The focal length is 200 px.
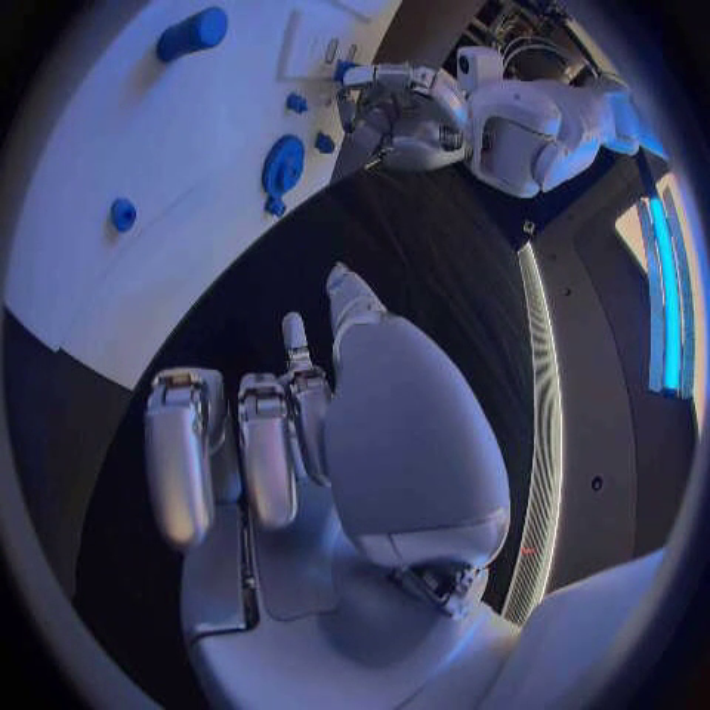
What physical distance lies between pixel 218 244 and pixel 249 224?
47 millimetres

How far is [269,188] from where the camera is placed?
176 mm

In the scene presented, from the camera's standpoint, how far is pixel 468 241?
1.217m

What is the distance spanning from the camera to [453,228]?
3.893 ft

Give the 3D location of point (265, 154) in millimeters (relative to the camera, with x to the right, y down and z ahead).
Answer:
(-83, -159, 148)

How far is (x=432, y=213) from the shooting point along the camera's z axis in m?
1.124

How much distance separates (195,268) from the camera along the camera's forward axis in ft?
0.515

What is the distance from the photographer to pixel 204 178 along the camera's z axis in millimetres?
107

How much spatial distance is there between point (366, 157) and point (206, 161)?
0.408 metres

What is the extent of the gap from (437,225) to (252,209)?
1252 millimetres

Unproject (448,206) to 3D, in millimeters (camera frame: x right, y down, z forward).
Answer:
(775, -926, 1274)

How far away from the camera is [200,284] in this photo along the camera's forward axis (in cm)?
17.7

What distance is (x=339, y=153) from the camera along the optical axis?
27.1 centimetres

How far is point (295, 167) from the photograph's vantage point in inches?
7.07

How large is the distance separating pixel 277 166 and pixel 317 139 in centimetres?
8.6

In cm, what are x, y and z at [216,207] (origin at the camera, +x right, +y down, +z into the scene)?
(-12.1, -10.7, 13.8)
